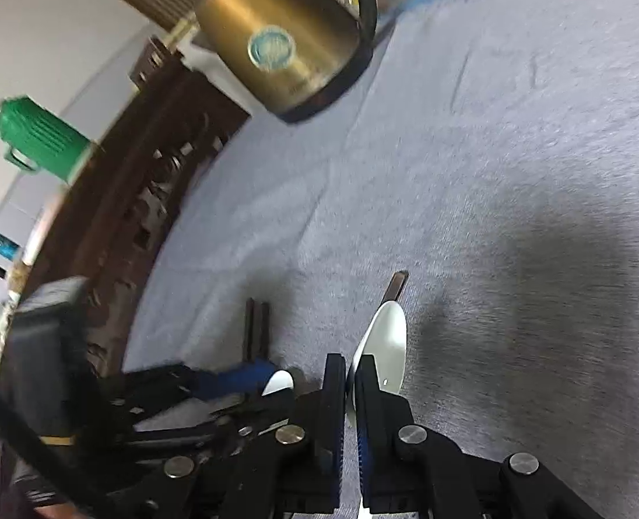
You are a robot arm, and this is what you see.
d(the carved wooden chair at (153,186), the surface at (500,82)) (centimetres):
62
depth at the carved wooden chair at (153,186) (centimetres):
64
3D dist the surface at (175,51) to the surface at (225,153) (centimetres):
39
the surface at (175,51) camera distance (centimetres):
71
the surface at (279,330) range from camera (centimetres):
26
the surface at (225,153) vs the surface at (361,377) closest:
surface at (361,377)
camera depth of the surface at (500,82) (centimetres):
23
